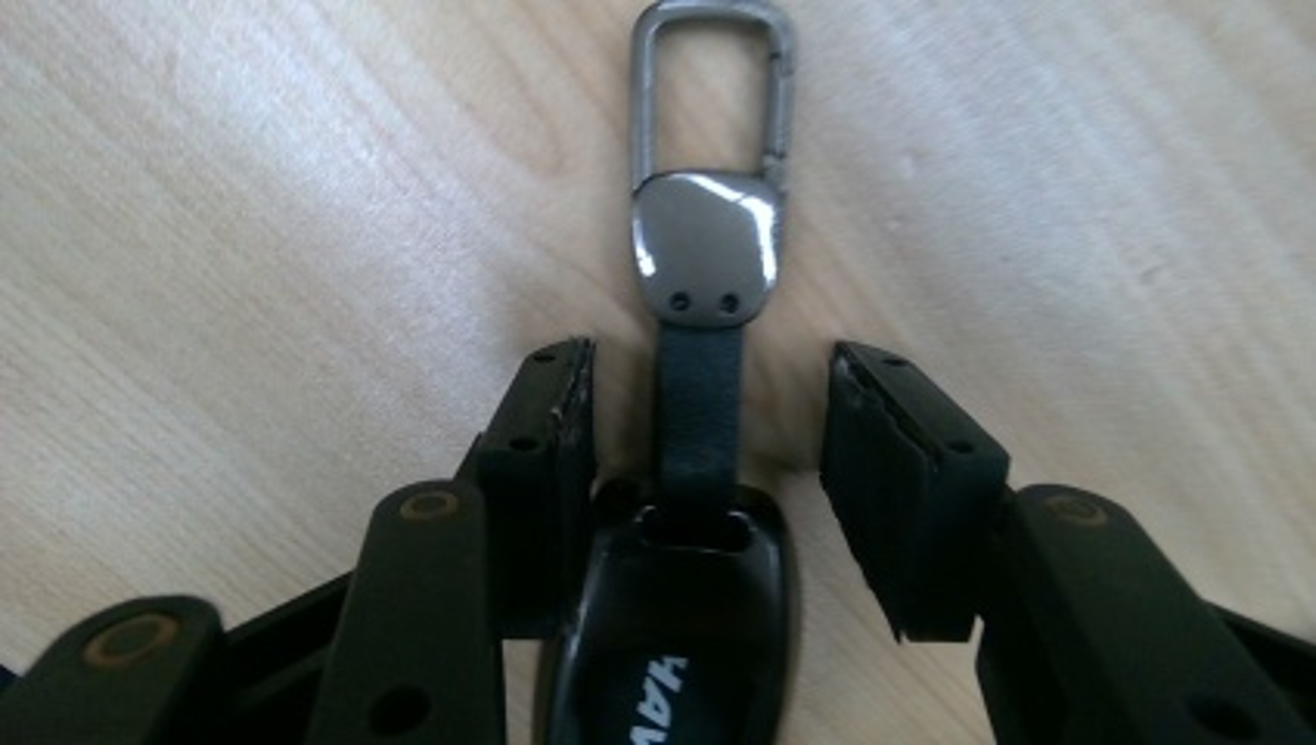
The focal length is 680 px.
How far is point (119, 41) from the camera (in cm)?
9.1
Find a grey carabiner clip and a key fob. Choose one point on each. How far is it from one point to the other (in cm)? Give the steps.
Grey carabiner clip: pixel (706, 212), depth ≈ 8.8 cm
Key fob: pixel (668, 662), depth ≈ 8.2 cm
Offset in the image plane ≈ 5.6 cm
Depth offset = 8.8 - 8.2 = 0.6 cm
Straight-line distance = √(offset in the image plane² + depth offset²) = √(5.6² + 0.6²) = 5.6 cm
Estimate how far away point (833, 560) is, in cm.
11.5
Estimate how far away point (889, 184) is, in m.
0.10
